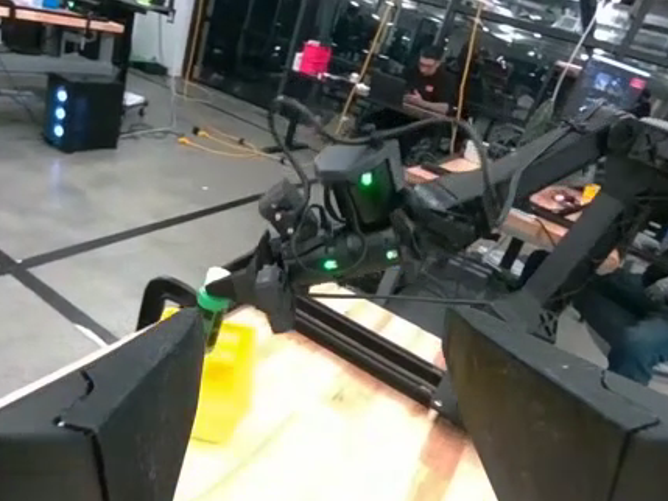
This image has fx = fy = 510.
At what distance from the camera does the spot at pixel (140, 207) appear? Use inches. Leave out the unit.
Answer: 114.4
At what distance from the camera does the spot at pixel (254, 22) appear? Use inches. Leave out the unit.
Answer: 202.1
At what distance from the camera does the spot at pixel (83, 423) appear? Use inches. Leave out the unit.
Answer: 2.2
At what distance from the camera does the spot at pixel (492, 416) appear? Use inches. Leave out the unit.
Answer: 3.6
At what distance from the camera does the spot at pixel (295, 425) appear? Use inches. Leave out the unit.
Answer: 22.5
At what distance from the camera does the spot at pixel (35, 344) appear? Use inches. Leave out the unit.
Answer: 66.0
